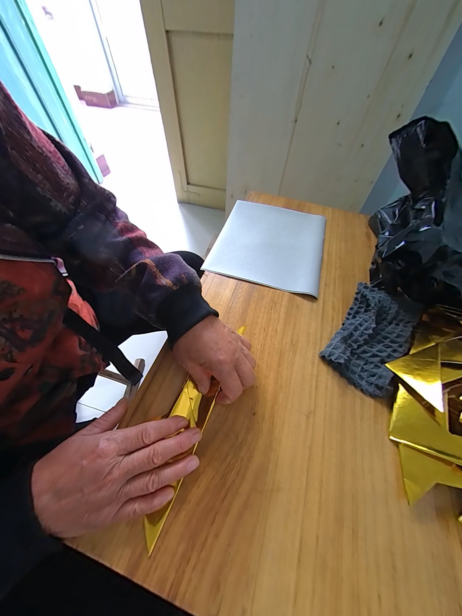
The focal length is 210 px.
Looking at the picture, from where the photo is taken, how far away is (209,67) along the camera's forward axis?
0.70 m

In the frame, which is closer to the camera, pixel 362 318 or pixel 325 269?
pixel 362 318

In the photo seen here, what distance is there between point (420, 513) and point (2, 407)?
0.46 meters

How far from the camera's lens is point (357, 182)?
819mm

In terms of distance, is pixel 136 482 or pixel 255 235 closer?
pixel 136 482

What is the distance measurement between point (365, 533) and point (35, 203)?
17.57 inches

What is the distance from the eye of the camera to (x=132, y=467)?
200 mm

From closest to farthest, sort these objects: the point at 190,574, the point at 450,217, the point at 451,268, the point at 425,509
1. the point at 190,574
2. the point at 425,509
3. the point at 451,268
4. the point at 450,217

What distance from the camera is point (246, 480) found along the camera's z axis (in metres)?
0.22

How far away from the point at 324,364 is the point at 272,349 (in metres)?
0.07

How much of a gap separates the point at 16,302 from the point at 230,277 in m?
0.28

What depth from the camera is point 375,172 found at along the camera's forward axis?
0.78 meters

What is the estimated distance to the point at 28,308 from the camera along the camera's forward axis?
194 mm

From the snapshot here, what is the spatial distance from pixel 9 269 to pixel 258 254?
13.70 inches

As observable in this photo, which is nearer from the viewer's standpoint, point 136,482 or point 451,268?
point 136,482

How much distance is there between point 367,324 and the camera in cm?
31.3

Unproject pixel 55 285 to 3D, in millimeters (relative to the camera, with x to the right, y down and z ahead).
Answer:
(-186, -24, 222)

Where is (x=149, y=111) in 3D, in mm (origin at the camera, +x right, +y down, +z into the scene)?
(-722, -1750, 1863)

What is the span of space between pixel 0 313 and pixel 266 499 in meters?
0.30

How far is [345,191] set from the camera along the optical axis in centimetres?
87.3

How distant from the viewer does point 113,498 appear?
0.626 feet

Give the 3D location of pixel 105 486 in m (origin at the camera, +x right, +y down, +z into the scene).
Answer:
(-0.113, 0.161, 0.189)

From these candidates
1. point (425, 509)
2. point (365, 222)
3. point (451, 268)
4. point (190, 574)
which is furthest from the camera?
point (365, 222)
